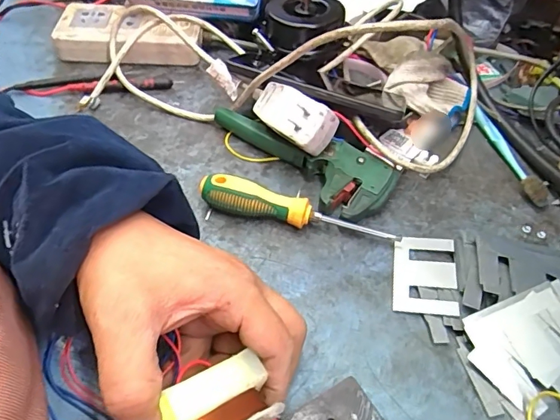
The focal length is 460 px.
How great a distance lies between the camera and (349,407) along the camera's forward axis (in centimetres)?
26.3

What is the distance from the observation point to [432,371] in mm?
291

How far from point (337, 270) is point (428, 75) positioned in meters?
0.23

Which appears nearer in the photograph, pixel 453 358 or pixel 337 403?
pixel 337 403

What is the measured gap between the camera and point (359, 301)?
0.33 metres

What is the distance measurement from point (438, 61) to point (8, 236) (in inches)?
15.42

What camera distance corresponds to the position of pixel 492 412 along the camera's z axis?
275mm

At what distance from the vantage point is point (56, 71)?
0.50m

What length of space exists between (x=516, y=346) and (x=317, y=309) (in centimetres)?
13.0

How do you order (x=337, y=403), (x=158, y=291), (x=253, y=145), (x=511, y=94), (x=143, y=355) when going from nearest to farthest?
(x=143, y=355)
(x=158, y=291)
(x=337, y=403)
(x=253, y=145)
(x=511, y=94)

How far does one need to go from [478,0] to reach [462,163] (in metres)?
0.20

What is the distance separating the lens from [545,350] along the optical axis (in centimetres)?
28.7

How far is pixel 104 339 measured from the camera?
20.8 centimetres

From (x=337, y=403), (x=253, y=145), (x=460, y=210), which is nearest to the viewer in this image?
(x=337, y=403)

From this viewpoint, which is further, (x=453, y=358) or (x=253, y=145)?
(x=253, y=145)

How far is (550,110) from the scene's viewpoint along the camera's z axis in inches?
15.96

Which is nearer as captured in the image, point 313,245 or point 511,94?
point 313,245

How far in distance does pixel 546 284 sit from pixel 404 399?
0.13 meters

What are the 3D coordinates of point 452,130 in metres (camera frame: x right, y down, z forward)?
(0.171, -0.079, 0.450)

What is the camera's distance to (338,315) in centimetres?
31.6

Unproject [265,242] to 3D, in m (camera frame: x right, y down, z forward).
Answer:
(-0.011, 0.025, 0.355)

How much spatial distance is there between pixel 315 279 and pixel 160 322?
5.45 inches

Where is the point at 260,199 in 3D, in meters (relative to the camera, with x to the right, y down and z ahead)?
(-0.015, -0.008, 0.353)
